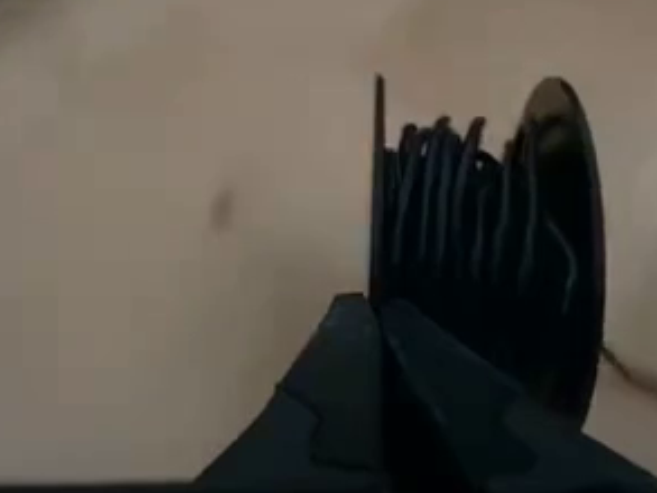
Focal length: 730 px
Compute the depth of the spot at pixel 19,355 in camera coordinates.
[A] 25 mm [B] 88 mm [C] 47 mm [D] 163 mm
D
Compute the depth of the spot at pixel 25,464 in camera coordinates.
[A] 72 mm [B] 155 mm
B
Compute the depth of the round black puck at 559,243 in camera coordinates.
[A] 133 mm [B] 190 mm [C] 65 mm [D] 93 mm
A
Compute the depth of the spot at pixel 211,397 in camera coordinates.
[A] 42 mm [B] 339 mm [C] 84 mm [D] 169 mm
D
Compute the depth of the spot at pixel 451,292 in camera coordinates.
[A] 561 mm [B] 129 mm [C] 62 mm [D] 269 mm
B
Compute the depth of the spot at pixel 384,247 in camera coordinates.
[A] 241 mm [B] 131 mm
B
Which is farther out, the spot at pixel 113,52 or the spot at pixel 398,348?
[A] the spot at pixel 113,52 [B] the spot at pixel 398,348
A
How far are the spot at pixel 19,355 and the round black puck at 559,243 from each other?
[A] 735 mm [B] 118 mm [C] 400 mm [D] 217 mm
B
